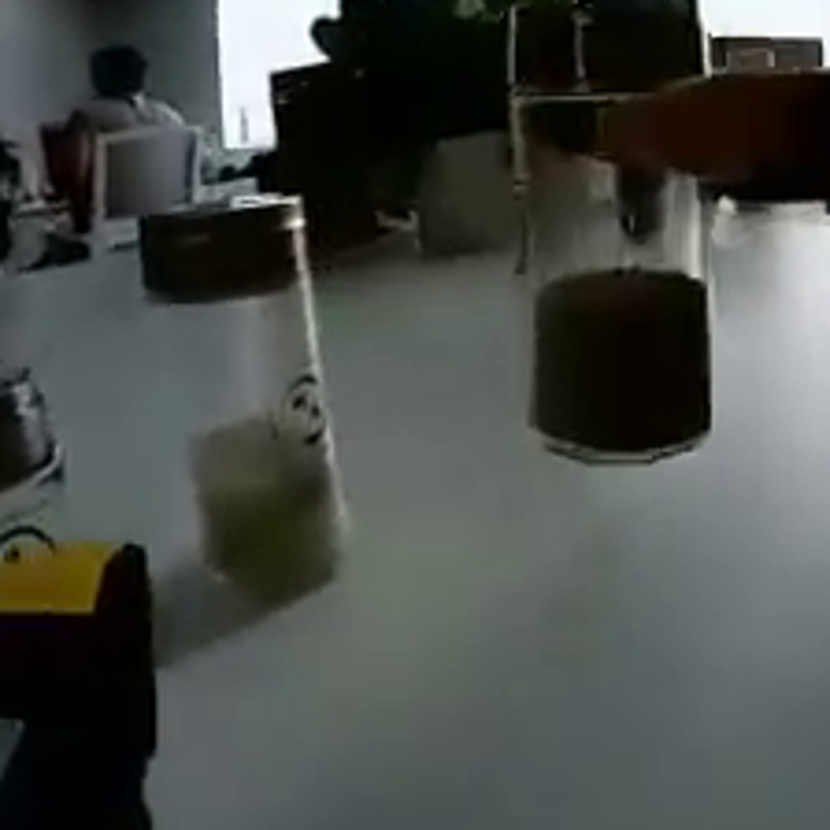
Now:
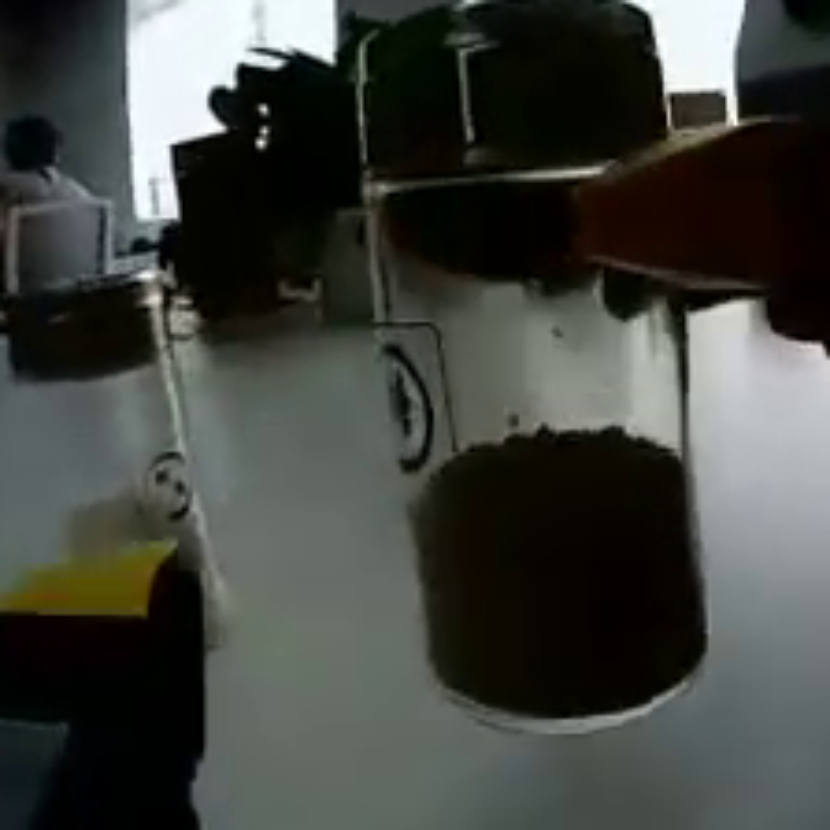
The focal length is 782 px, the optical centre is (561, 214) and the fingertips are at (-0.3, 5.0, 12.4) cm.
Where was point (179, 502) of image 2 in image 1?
[314, 426]
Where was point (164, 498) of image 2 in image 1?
[300, 423]
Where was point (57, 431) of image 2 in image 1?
[177, 356]
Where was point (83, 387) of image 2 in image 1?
[210, 310]
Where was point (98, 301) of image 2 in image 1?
[233, 225]
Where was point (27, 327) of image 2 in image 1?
[158, 250]
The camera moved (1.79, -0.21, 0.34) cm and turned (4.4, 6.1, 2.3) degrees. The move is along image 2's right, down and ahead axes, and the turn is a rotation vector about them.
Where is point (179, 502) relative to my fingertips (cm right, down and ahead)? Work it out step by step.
Same point in image 1: (314, 426)
Lens distortion: too large to triangulate
Estimated depth ≈ 20.4 cm
Right of the camera ≈ -11.5 cm
Down from the camera ≈ 8.7 cm
From the fingertips = (right, down, depth) - fingertips = (-11.5, 8.7, 20.4) - (-0.3, 5.0, 12.4) = (-11.2, 3.7, 8.0) cm
Between the fingers? no
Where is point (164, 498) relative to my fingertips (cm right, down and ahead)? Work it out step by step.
Same point in image 1: (300, 423)
Lens distortion: too large to triangulate
Estimated depth ≈ 19.9 cm
Right of the camera ≈ -11.7 cm
Down from the camera ≈ 8.4 cm
From the fingertips = (right, down, depth) - fingertips = (-11.7, 8.4, 19.9) - (-0.3, 5.0, 12.4) = (-11.4, 3.4, 7.5) cm
Between the fingers? no
